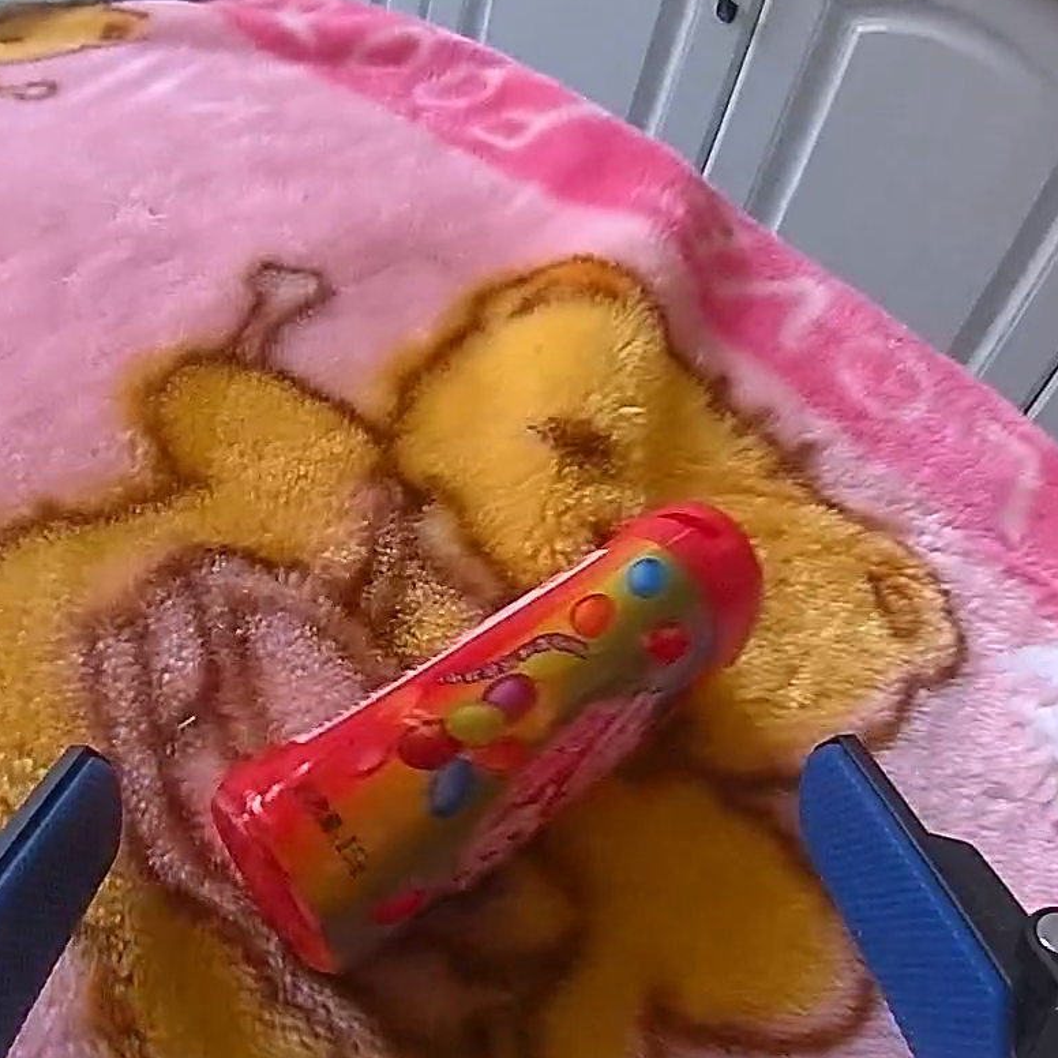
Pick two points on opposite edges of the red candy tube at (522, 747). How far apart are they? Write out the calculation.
True span: about 2.7 cm
Opposite edges: (448, 647), (565, 805)
Span in the image = sqrt((565 - 448)^2 + (805 - 647)^2) = 197 px
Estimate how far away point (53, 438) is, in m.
0.16
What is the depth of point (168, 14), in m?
0.32
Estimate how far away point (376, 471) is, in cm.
17.1
